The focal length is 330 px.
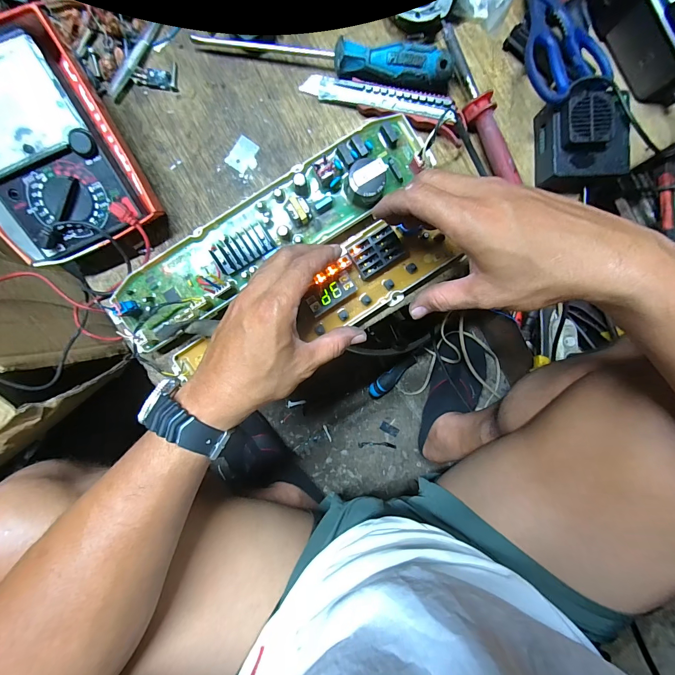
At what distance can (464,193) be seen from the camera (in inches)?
8.65

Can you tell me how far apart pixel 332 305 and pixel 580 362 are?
0.25 m

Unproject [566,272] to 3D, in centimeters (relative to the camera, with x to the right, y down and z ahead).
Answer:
(13.4, -3.8, 19.5)

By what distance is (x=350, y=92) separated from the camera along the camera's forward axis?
0.33m

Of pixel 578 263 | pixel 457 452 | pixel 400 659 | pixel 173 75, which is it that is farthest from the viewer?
pixel 457 452

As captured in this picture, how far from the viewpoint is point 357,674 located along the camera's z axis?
0.21 metres

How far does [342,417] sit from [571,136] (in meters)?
0.55

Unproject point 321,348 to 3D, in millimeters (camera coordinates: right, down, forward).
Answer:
(-14, 9, 276)

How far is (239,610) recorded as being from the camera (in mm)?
329

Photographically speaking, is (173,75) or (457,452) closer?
(173,75)

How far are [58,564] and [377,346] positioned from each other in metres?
0.47

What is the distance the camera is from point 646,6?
0.29m

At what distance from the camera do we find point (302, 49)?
33.5 cm

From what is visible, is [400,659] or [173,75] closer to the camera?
[400,659]

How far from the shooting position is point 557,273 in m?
0.20

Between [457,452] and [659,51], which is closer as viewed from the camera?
[659,51]

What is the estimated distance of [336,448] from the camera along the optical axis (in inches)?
27.04

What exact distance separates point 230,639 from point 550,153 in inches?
21.98

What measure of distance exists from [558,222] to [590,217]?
0.062 feet

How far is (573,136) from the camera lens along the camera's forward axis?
300 millimetres

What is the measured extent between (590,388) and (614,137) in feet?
0.77

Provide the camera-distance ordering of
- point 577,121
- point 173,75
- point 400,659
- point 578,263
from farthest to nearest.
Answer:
point 173,75
point 577,121
point 400,659
point 578,263

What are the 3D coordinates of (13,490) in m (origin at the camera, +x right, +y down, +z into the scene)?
(-0.265, 0.125, 0.273)
